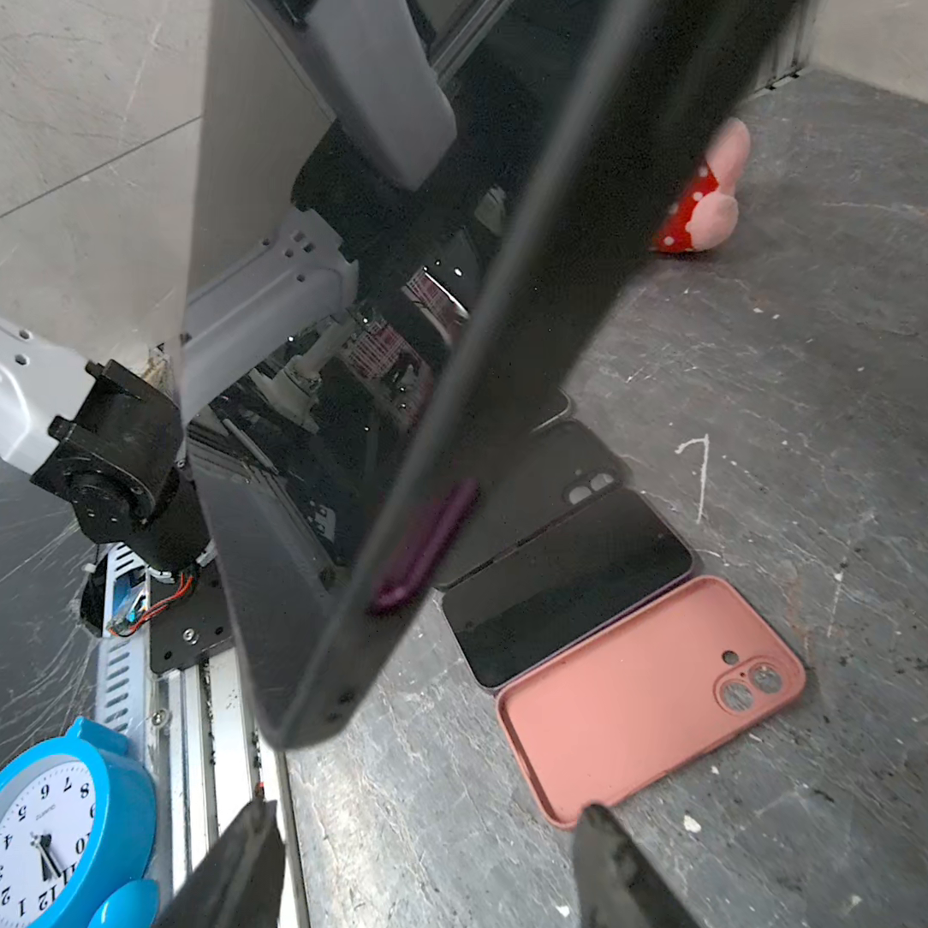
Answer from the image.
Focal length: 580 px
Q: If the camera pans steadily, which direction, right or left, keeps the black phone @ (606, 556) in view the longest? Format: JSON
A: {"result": "right"}
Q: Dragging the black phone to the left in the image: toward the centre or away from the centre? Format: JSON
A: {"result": "toward the centre"}
